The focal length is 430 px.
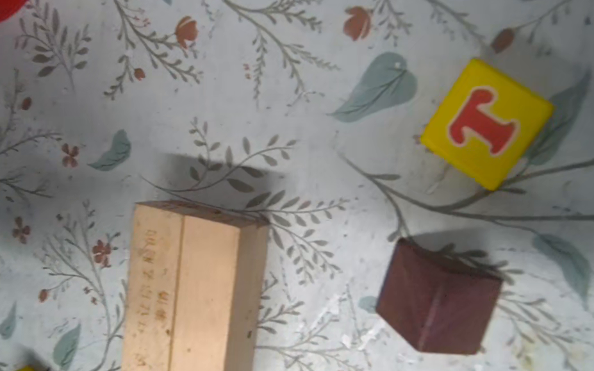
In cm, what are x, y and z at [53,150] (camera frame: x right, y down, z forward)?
(-12.7, -1.6, 23.0)

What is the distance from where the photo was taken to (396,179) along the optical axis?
0.166 metres

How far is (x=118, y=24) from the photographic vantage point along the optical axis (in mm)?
212

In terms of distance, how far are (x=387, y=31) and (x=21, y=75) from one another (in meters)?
0.193

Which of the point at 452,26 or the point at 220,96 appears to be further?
the point at 220,96

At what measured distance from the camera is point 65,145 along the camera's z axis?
0.227m

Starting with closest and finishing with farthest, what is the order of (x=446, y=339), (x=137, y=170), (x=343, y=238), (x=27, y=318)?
(x=446, y=339) < (x=343, y=238) < (x=137, y=170) < (x=27, y=318)

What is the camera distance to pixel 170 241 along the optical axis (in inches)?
6.68

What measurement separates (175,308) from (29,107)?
142 millimetres

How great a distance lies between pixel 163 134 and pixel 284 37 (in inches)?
2.77

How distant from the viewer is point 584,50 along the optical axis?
14.3 cm

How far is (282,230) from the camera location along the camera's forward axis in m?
0.184

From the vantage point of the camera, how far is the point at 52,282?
23.4 centimetres

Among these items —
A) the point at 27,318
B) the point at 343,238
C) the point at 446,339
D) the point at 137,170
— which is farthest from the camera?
the point at 27,318

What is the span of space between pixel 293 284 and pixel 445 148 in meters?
0.082

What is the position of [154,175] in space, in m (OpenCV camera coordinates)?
(-0.067, -0.003, 0.207)

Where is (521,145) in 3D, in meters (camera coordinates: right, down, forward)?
(0.069, -0.011, 0.133)

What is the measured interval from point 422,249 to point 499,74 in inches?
2.45

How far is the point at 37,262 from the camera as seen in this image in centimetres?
23.8

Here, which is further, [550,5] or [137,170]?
[137,170]

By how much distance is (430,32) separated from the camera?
16.1 centimetres

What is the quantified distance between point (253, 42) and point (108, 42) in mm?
77
